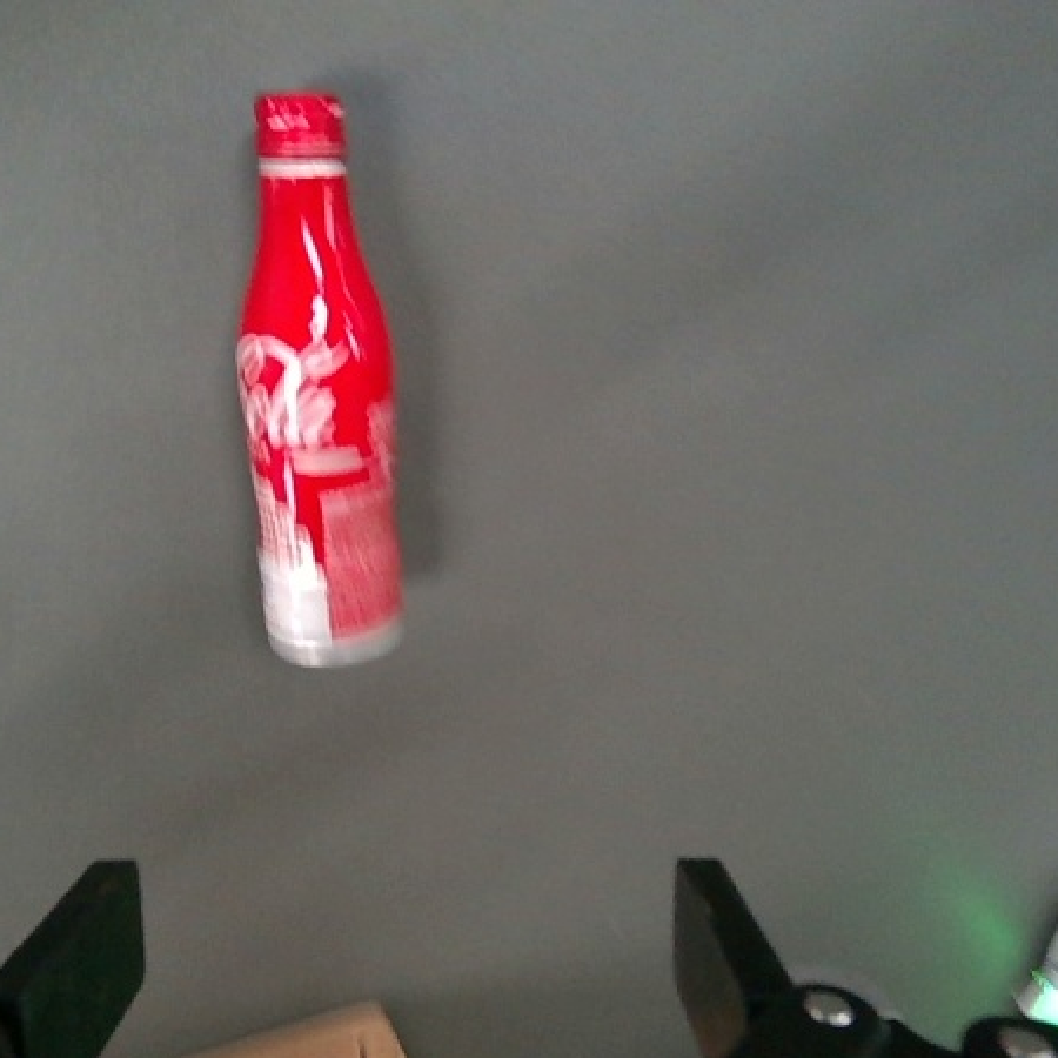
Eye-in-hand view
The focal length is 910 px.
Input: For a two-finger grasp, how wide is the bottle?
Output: My estimate is 48 mm.
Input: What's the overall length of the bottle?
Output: 181 mm end to end.
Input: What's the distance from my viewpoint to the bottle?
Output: 278 mm from the camera.
